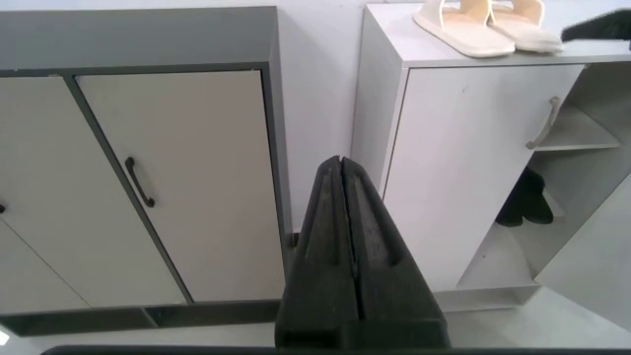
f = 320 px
excess range of pixel (336, 52) relative to pixel (116, 209): 0.14 meters
depth to pixel (626, 127): 0.61 meters
distance camera to pixel (30, 129): 0.45 meters
pixel (212, 16) range from camera: 0.58 meters
pixel (180, 187) z distance from camera: 0.55 meters
